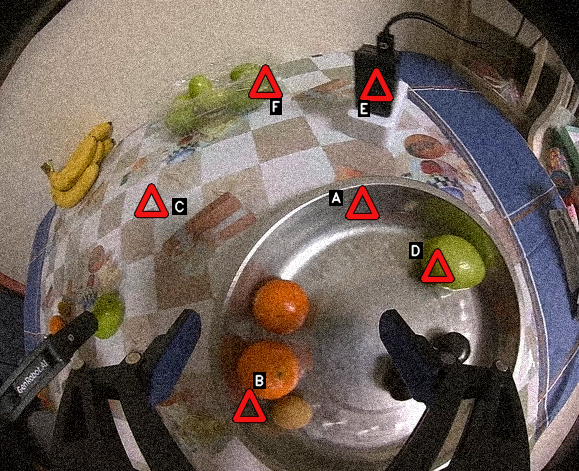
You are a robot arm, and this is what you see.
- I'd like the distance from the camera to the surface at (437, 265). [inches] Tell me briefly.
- I'd estimate 5.0 inches.
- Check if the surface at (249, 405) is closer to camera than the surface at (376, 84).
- Yes
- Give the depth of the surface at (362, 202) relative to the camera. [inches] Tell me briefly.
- Depth: 6.3 inches.
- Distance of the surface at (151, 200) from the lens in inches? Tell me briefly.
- I'd estimate 9.2 inches.
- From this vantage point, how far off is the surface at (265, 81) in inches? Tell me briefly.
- Roughly 8.6 inches from the viewpoint.
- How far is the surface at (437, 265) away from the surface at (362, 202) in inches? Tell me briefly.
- About 2.9 inches, straight-line.
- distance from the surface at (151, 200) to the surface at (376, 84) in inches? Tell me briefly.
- About 10.9 inches, straight-line.
